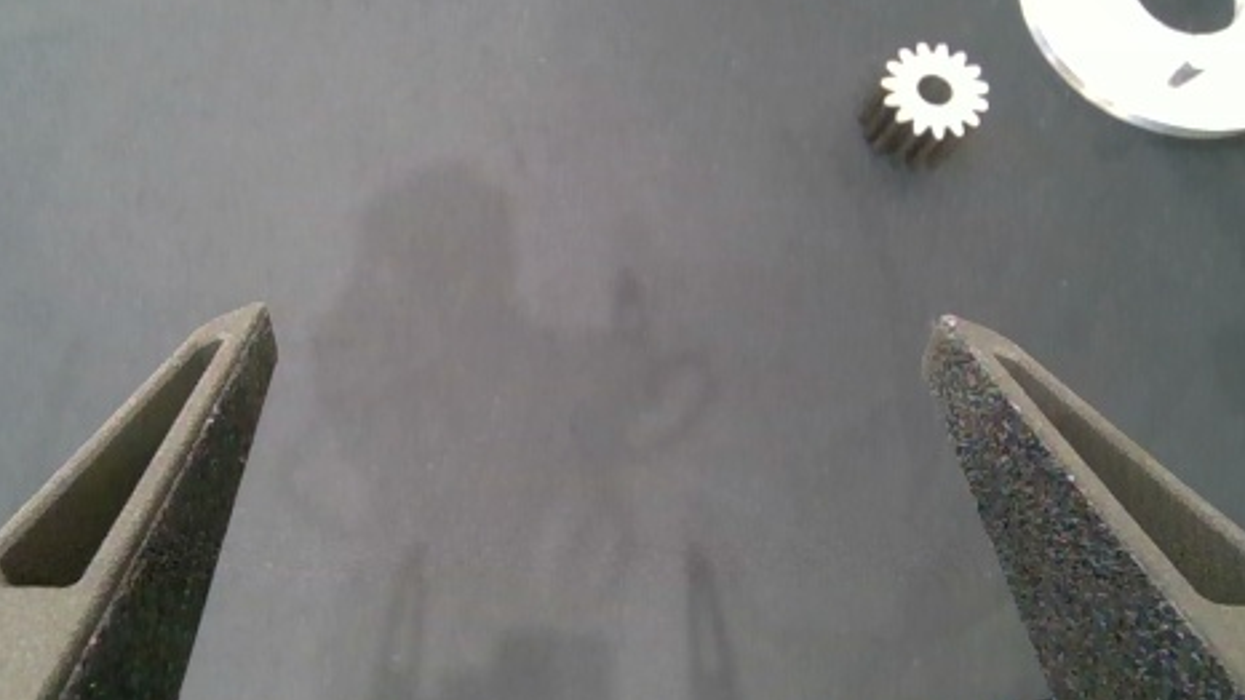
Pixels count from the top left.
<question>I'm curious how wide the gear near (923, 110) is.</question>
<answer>~3.9 centimetres</answer>
